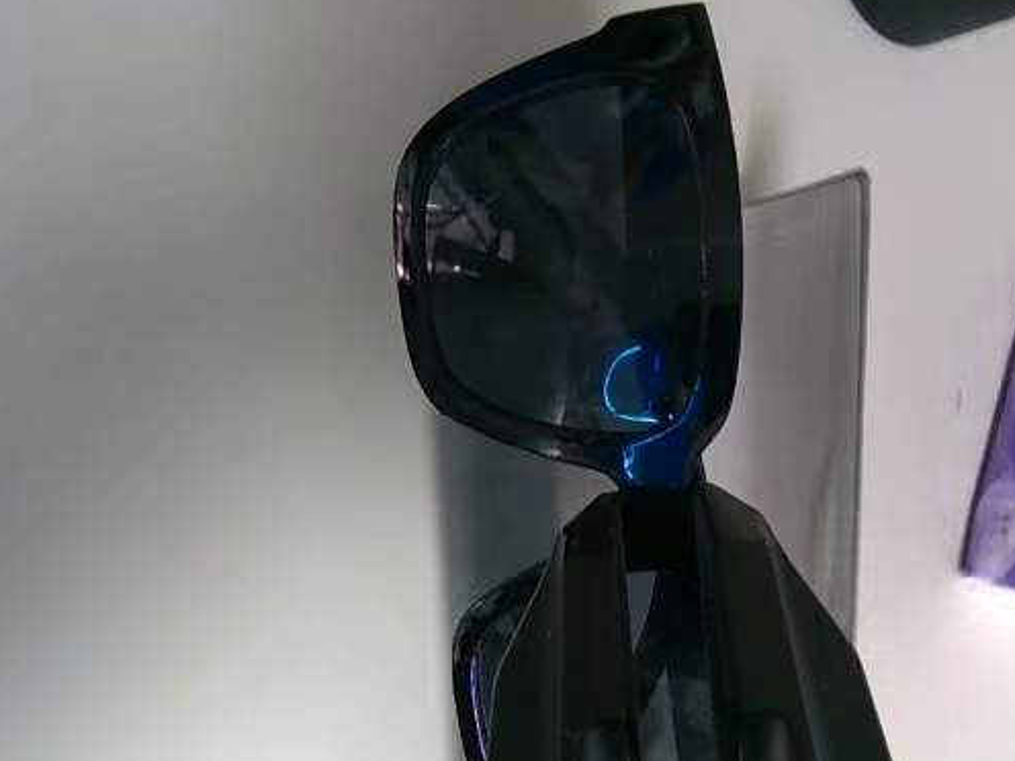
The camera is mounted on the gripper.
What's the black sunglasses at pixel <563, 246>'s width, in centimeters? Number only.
5.2
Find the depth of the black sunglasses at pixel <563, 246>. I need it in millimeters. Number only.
118
